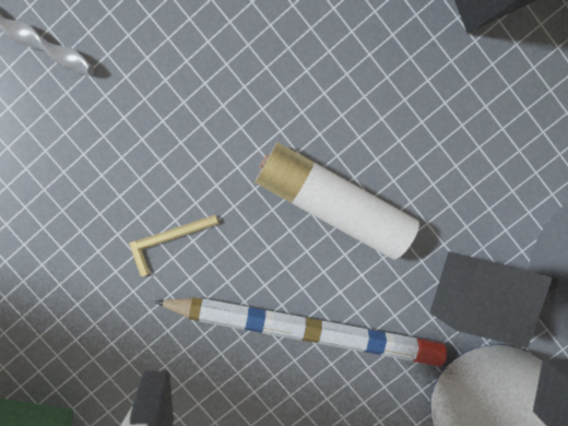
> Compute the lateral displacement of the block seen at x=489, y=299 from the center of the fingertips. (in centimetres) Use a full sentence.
The side offset from the fingertips to the block seen at x=489, y=299 works out to 7.0 centimetres to the right.
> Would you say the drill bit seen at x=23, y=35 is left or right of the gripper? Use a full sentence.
Aligning the TCP with the drill bit seen at x=23, y=35 requires a shift to the left.
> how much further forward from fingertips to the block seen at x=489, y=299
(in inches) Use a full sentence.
To be level with the block seen at x=489, y=299, the gripper must still advance 2.9 inches.
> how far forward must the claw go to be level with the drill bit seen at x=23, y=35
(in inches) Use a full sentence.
In the pointing direction, the distance still to close between the jaws and the drill bit seen at x=23, y=35 is 4.7 inches.
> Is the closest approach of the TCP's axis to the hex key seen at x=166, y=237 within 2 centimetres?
No
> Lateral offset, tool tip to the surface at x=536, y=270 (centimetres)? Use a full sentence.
The left-right offset of the surface at x=536, y=270 with respect to the end effector is 9.9 centimetres to the right.
